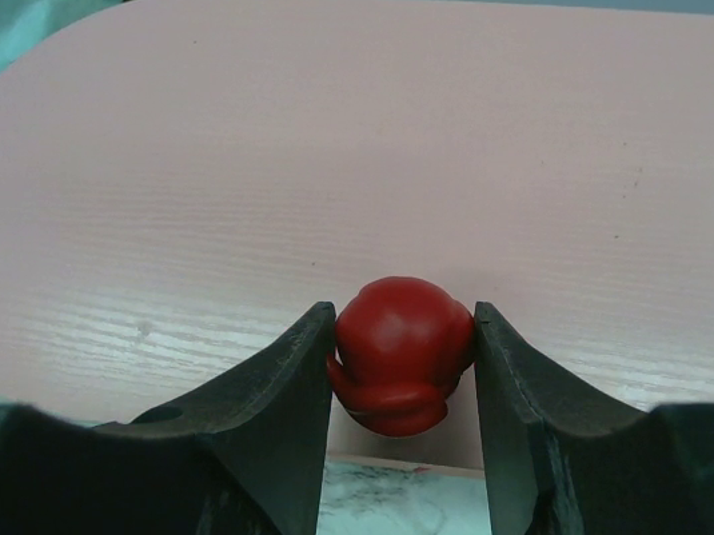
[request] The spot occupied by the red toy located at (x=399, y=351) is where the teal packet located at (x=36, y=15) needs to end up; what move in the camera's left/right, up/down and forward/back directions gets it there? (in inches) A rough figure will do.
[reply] right by 12 inches, down by 8 inches, back by 12 inches
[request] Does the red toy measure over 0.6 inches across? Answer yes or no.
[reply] yes
